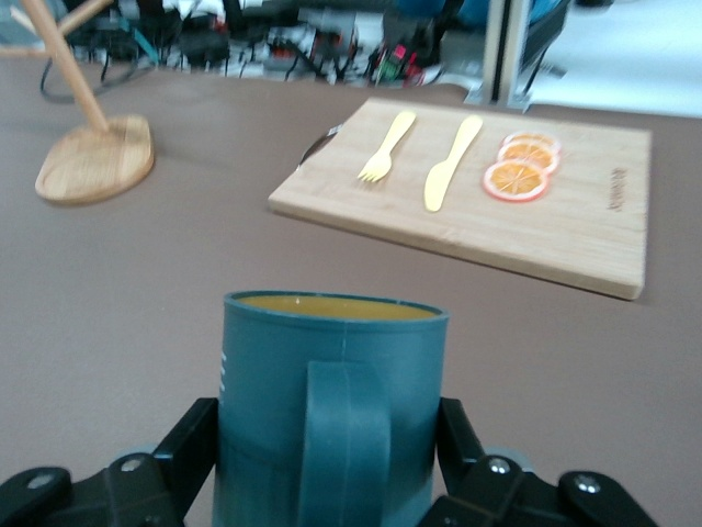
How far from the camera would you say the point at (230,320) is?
12.0 cm
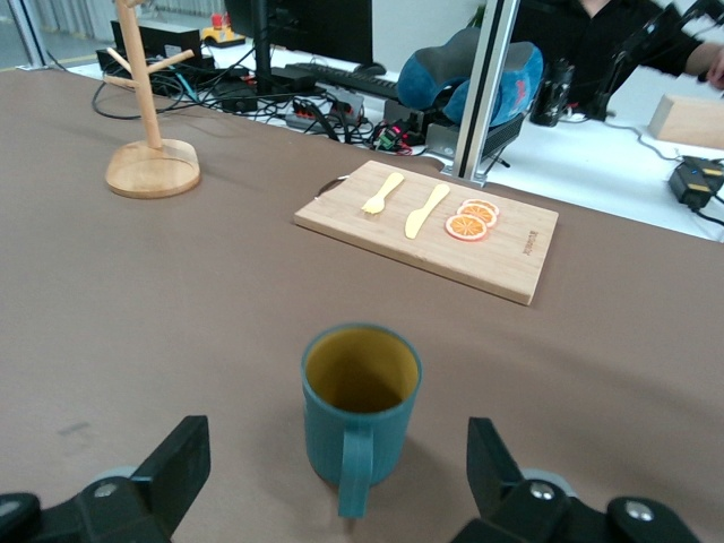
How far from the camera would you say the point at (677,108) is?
108.0 cm
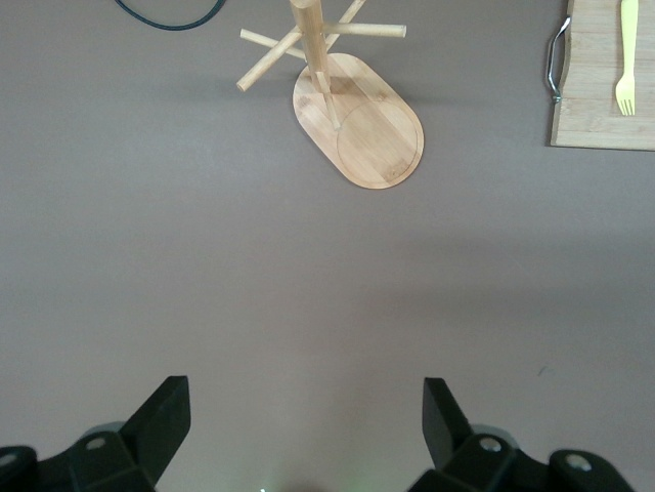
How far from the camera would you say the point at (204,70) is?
58.8 cm
